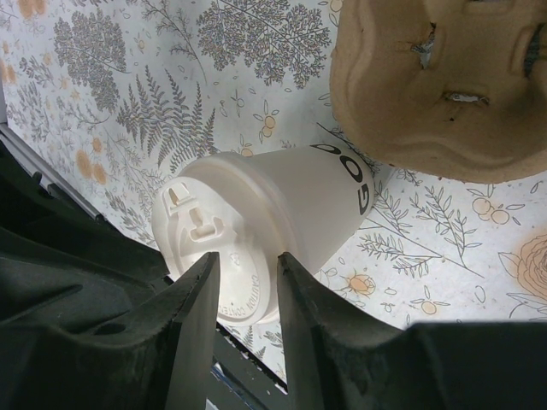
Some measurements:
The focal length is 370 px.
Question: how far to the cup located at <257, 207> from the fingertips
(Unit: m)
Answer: 0.020 meters

